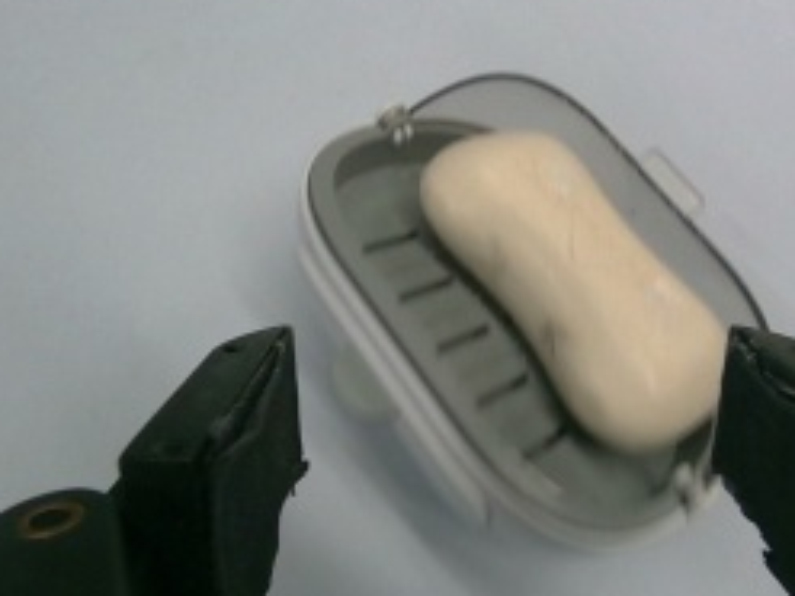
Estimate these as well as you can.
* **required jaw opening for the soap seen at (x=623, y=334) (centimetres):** 4.0
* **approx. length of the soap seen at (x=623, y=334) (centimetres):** 9.5
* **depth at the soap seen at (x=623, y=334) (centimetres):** 17.3
